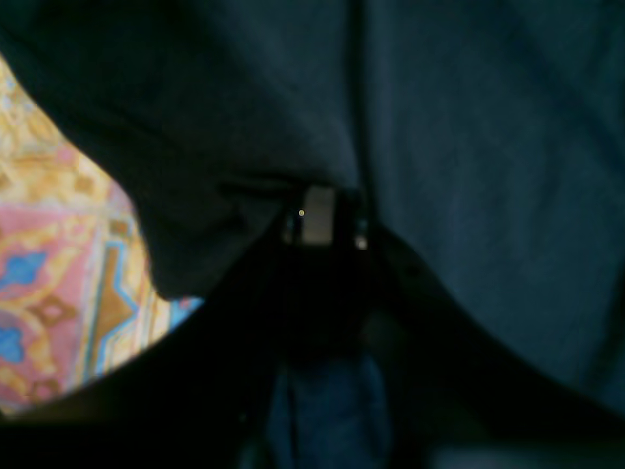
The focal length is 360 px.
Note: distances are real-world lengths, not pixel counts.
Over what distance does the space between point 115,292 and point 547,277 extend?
178mm

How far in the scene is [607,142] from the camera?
0.14 meters

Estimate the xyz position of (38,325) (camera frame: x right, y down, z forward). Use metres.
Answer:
(-0.111, 0.037, 0.150)

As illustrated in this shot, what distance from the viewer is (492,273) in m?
0.14

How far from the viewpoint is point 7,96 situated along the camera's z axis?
0.467ft

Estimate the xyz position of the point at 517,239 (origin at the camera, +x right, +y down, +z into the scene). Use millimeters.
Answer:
(83, 2, 140)

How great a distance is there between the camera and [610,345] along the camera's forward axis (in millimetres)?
144

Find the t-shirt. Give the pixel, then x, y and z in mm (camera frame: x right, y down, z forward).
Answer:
(498, 163), at (73, -28, 137)

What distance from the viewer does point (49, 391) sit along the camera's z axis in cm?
15.1

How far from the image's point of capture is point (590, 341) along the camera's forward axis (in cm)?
14.4

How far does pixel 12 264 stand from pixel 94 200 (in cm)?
4.3

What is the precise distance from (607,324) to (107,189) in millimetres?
212

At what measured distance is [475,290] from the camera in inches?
5.54

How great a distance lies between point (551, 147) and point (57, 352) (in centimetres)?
21.7

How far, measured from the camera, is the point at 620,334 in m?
0.14
